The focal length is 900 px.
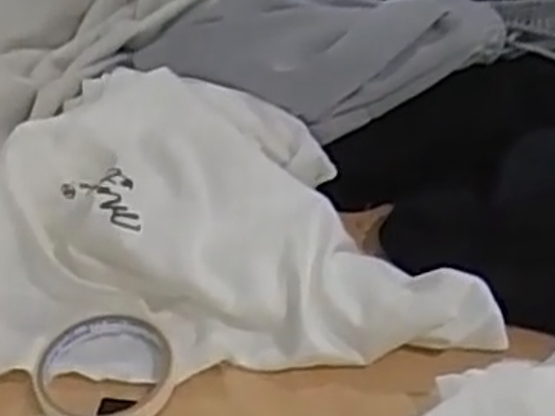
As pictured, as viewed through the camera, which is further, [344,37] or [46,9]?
[46,9]

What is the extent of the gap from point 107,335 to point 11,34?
0.368m

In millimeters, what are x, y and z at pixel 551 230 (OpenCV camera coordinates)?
(185, 14, 638)

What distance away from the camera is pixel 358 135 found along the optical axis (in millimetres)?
686

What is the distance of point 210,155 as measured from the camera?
25.99 inches

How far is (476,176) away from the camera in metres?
0.660

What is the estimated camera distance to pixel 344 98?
0.674 metres

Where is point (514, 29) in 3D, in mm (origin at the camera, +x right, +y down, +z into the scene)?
(183, -139, 715)

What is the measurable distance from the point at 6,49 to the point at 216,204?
32.9cm

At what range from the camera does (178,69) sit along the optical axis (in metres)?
0.724

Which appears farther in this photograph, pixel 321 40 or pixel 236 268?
pixel 321 40

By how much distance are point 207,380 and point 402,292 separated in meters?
0.133

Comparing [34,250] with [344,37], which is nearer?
[34,250]

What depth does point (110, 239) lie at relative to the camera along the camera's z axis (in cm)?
58.7

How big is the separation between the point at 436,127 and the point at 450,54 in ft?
0.185

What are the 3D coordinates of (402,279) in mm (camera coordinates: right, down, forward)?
(80, 46, 601)

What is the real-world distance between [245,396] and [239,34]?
0.304 m

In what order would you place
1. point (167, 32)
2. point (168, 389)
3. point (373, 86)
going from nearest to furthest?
point (168, 389) < point (373, 86) < point (167, 32)

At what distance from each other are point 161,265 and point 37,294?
3.66 inches

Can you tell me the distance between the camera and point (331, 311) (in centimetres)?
57.3

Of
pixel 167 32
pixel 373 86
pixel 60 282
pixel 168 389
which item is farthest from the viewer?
pixel 167 32

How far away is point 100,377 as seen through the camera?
0.564 meters

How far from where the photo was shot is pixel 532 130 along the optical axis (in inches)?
26.39
